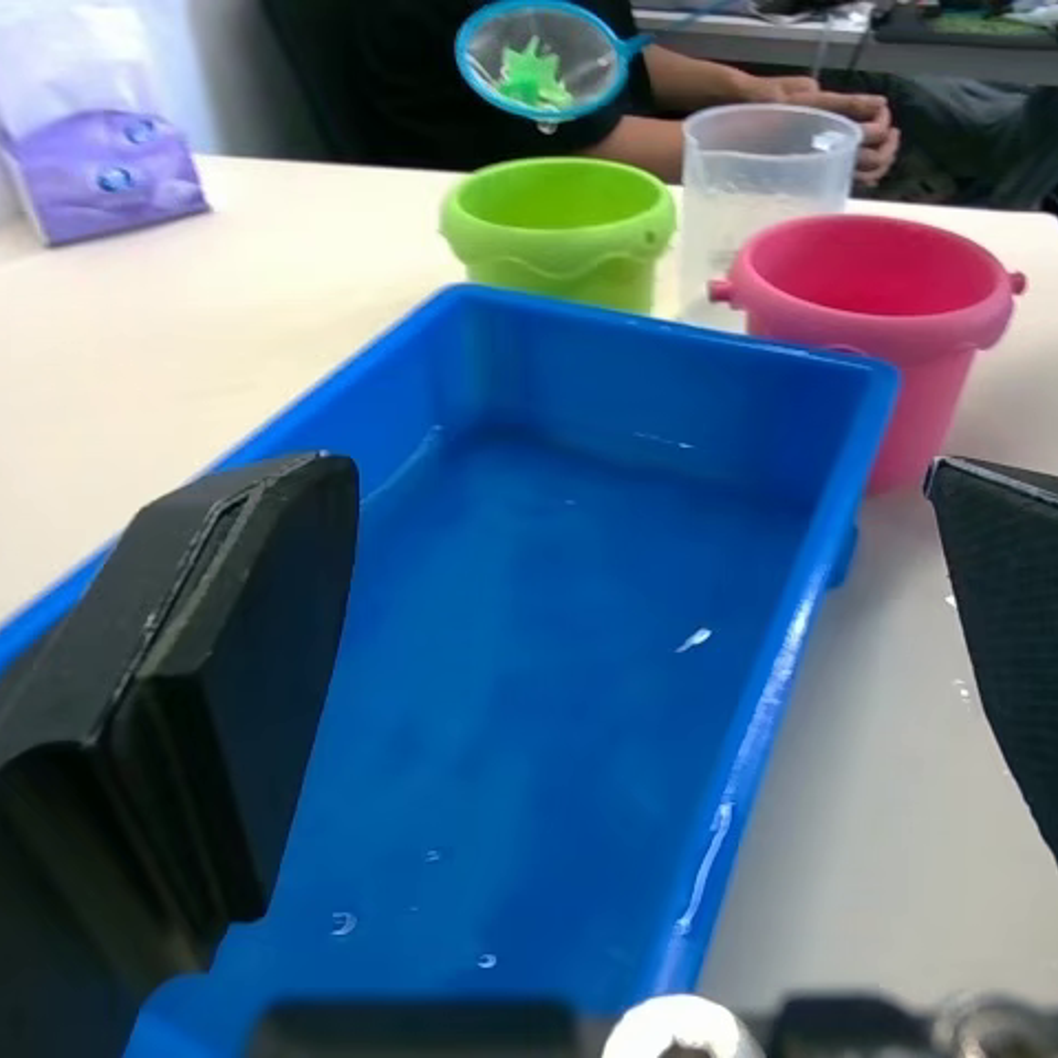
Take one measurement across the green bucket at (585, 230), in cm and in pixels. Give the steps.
Actual size ≈ 10.6 cm
Opposite edges: (446, 203), (667, 246)
Size in the image = √((667 - 446)² + (246 - 203)²) = 225 px
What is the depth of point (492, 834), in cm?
23.4
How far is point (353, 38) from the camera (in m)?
0.828
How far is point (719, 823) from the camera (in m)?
0.174
